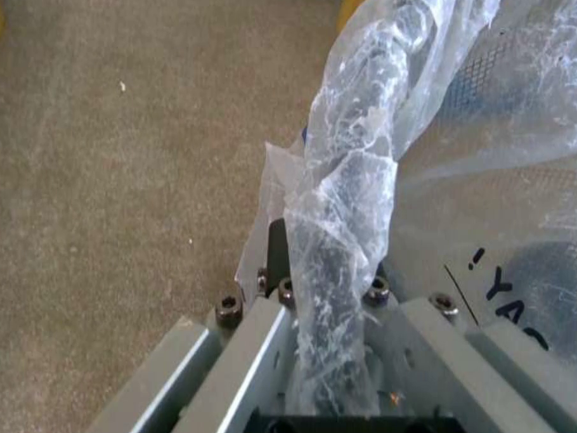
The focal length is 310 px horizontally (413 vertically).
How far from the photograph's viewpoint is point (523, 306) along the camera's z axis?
19.5cm

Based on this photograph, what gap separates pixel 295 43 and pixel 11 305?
591mm

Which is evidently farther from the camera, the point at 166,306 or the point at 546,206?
the point at 166,306

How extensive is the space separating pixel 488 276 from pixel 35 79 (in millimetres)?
586

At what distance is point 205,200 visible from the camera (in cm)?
43.5

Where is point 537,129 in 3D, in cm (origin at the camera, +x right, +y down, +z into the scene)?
(14.1, -3.7, 17.6)

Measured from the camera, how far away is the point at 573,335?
0.183 metres

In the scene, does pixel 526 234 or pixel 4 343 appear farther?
pixel 4 343

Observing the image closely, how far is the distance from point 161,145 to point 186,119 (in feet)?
0.191

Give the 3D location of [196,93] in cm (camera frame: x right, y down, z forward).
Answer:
(-15.7, -15.7, 52.5)

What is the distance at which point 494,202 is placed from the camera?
0.667 ft

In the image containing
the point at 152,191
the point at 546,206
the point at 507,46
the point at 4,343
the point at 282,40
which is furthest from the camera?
the point at 282,40

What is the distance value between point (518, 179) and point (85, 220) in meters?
0.432

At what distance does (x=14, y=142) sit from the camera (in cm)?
39.4

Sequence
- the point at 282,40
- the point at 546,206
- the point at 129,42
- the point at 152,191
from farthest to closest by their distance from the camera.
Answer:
the point at 282,40 > the point at 129,42 > the point at 152,191 > the point at 546,206

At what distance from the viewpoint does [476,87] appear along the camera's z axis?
0.177 meters

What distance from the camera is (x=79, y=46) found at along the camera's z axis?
49.7cm

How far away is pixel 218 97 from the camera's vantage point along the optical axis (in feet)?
1.756

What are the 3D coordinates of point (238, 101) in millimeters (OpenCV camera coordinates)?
(-88, -152, 544)

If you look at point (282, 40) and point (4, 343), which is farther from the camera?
point (282, 40)

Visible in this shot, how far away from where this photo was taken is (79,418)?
0.951 ft

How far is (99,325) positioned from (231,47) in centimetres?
44.5

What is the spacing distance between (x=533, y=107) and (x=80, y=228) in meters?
0.437
